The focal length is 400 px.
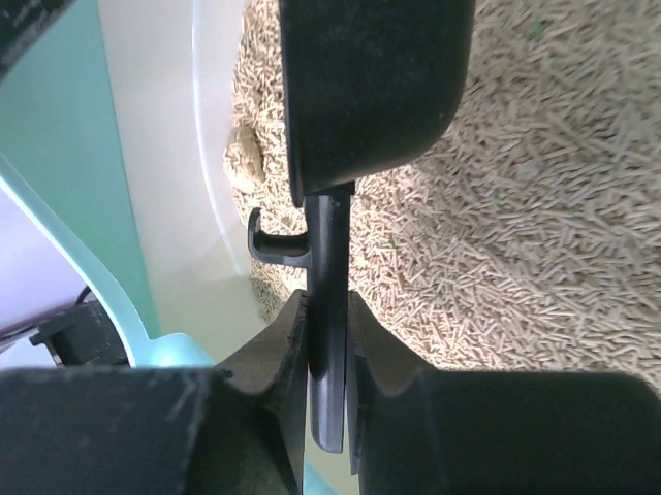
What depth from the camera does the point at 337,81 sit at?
0.080 meters

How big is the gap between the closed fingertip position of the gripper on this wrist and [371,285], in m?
0.063

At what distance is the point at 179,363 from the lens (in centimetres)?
25.0

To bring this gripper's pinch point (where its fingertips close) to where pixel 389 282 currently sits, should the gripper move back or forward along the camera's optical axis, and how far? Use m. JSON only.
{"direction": "forward", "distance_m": 0.052}

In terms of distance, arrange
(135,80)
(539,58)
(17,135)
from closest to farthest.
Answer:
(539,58) < (17,135) < (135,80)

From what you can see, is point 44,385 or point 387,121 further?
point 387,121

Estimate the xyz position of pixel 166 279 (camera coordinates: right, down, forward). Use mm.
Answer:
(-107, 19, 259)

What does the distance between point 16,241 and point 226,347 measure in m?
0.510

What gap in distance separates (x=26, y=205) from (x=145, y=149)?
0.219ft

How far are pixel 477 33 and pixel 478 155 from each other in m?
0.042

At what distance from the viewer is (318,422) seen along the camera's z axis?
129 millimetres

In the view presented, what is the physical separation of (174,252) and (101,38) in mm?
125

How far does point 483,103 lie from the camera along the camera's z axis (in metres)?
0.144

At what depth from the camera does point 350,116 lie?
84 mm

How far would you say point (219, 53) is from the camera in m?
0.207

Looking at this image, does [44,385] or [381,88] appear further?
[381,88]

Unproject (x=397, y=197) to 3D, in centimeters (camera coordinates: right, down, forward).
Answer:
(3.0, -2.4, 18.6)

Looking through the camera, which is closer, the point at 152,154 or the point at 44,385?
the point at 44,385

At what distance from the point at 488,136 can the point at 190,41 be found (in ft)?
0.493

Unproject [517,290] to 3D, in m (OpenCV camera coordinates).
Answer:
(0.071, 0.015, 0.152)

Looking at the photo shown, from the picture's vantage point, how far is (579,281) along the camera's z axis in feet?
0.446

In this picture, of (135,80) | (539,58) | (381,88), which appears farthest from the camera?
(135,80)

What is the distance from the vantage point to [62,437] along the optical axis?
0.100ft

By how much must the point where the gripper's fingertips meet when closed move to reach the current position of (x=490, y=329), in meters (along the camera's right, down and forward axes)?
(0.067, 0.015, 0.018)

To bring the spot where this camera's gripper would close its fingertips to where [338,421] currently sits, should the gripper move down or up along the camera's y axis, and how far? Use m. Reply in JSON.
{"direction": "down", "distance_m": 0.037}

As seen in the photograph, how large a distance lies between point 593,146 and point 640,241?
0.032 m

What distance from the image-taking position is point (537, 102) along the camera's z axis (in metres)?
0.129
